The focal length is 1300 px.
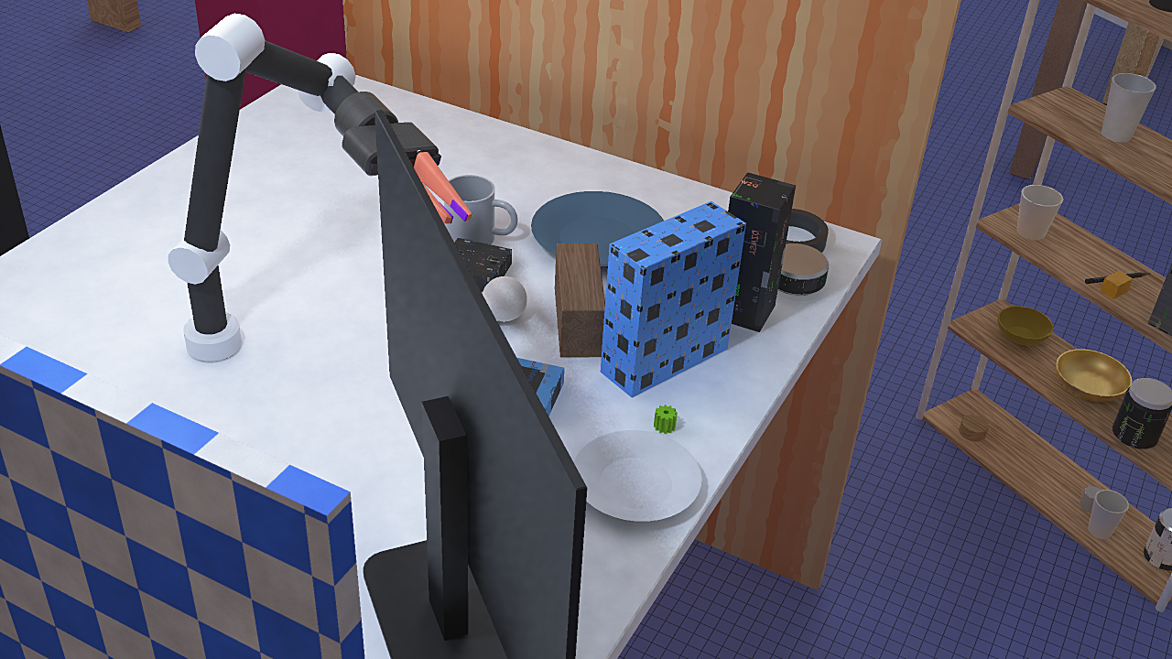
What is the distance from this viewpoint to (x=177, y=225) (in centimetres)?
186.6

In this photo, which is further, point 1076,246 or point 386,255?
point 1076,246

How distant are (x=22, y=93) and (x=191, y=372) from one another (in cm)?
271.4

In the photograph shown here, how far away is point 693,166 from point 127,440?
1.521 meters

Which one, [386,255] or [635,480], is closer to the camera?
[386,255]

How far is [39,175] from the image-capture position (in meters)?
3.570

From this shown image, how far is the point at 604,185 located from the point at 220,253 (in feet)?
2.161

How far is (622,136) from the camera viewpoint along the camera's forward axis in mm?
2179

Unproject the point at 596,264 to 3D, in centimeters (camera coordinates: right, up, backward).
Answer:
(1.4, 8.5, -170.6)

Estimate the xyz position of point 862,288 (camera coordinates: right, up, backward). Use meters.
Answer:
(0.448, 0.066, -2.110)

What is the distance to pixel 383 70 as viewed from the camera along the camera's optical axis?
2.355 meters

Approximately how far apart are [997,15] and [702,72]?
3.084 metres

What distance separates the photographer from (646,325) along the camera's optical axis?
1557 mm

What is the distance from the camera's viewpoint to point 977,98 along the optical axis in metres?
4.204

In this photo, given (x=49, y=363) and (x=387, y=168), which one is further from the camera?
(x=387, y=168)

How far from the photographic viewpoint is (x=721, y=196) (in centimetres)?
200.0

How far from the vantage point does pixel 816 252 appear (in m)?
1.829
